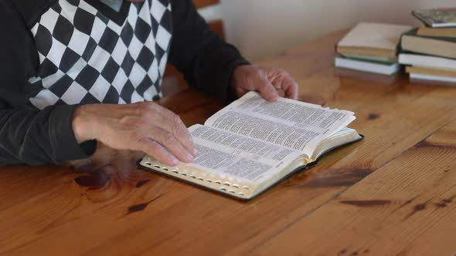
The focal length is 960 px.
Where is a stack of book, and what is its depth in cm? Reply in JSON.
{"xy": [370, 48], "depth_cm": 170.1}
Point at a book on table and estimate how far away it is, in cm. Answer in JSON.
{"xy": [259, 144], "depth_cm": 136.2}
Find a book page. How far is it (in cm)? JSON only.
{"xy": [281, 121], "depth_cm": 143.1}
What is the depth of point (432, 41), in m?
1.62
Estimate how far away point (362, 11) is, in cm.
200.7
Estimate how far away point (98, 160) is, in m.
1.41
